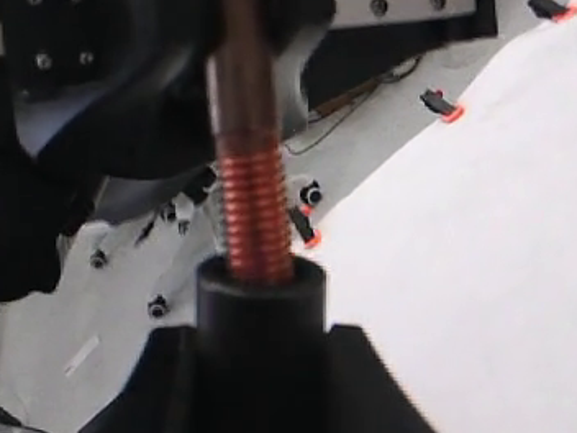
From the viewpoint of this photo, the black cylindrical sleeve at 259,419 is four inches away.
The depth of pixel 563,105 minus the depth of pixel 241,353 comes out to twenty inches.
As the crow flies, pixel 54,17 to pixel 240,95 is two inches.
